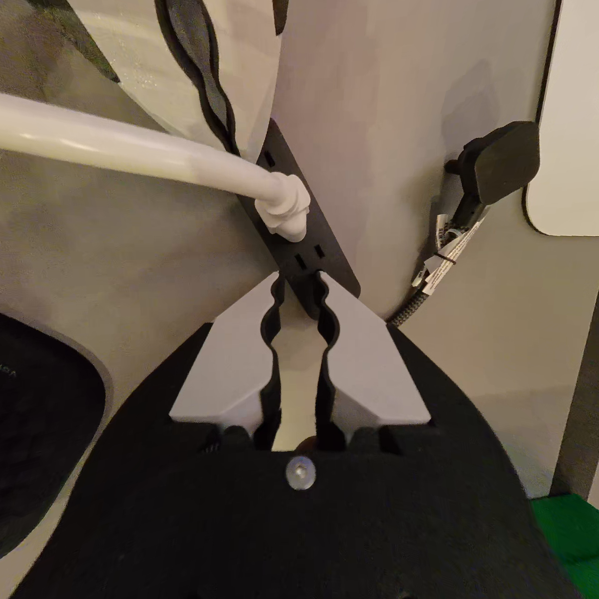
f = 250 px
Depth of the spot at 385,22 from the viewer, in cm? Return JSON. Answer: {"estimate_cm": 15.0}
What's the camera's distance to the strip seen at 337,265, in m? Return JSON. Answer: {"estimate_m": 0.154}
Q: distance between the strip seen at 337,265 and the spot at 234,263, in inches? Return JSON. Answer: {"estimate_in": 2.7}
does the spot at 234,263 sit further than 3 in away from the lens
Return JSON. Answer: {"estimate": true}
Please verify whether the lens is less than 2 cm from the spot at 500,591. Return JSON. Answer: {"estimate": false}
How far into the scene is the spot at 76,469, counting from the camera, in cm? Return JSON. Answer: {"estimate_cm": 18.8}
